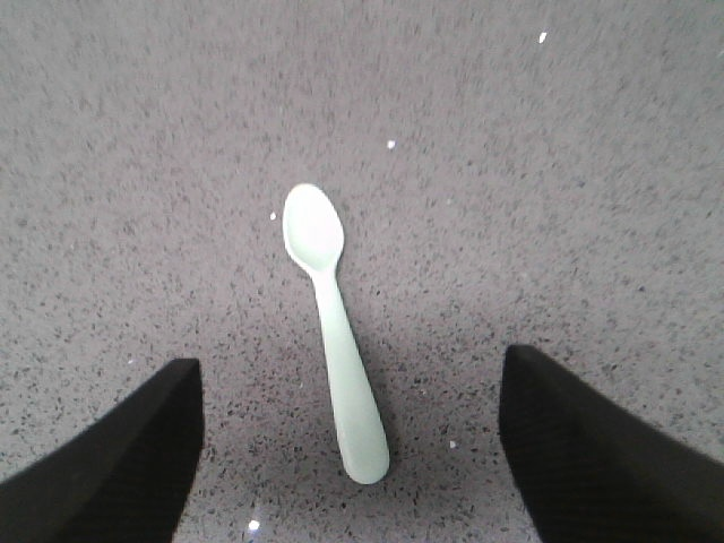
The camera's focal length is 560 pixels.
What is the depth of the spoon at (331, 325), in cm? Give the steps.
True size ≈ 16.4 cm
Edge pixels: (302, 185), (364, 483)
Size in pixels = √((364 - 302)² + (483 - 185)²) = 304 px
Distance from the camera = focal length × true size / size in pixels = 560 × 16.4 / 304 = 30.2 cm
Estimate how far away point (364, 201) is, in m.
0.34
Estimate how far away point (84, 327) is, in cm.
30.8
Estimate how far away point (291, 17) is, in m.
0.41
